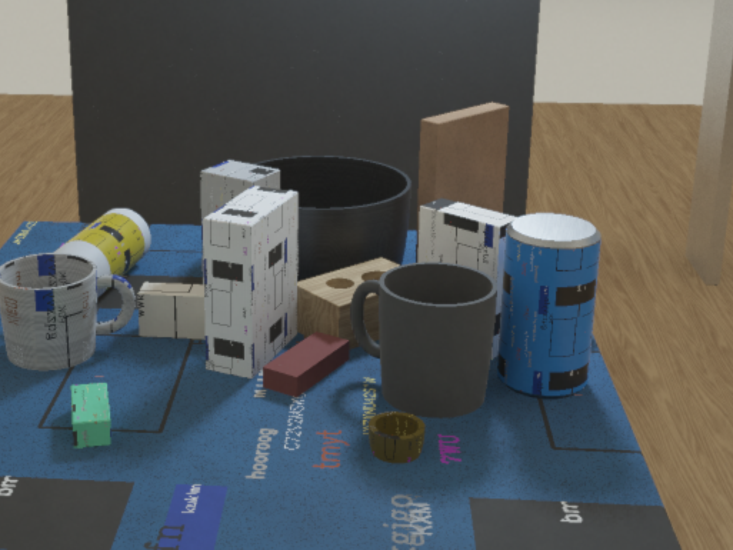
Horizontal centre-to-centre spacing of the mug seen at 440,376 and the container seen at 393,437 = 0.089 m
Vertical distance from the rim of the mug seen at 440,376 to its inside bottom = 0.085 m
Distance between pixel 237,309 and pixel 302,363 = 0.062 m
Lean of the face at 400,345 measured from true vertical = 2°
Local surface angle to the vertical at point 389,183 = 1°
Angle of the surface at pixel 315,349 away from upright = 90°
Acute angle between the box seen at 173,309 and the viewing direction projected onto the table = 88°
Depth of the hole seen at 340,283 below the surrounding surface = 0.007 m
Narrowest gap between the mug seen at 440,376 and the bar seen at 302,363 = 0.017 m
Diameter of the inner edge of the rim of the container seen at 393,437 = 0.029 m
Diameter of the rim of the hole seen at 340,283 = 0.023 m
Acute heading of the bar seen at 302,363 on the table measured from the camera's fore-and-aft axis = 29°
